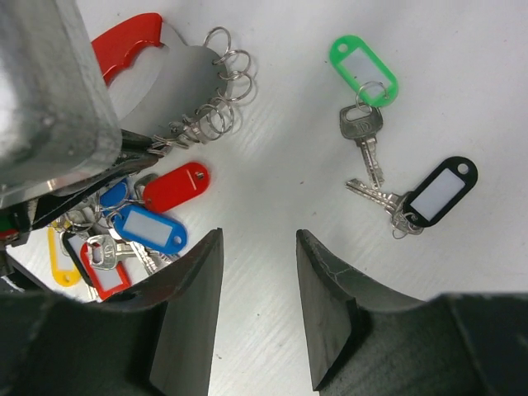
To get the red handle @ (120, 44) sliding toward the black-tagged key @ (451, 181), which side of it do I hit, left or right, camera view?
Answer: Left.
A person faces the camera. To push the green-tagged key @ (358, 65) toward the black-tagged key @ (451, 181), which way should they slide it, their right or left?
Answer: Left.
Is it true that the green-tagged key @ (358, 65) is anywhere but the left half of the image?
Answer: Yes.
If this image were displayed mirrored, would the red handle show up on the left or right half?
Answer: Right.
Using the usual image convention with the origin at the top-left corner, which has a smaller row index: the green-tagged key @ (358, 65) or the black-tagged key @ (451, 181)?
Answer: The green-tagged key.
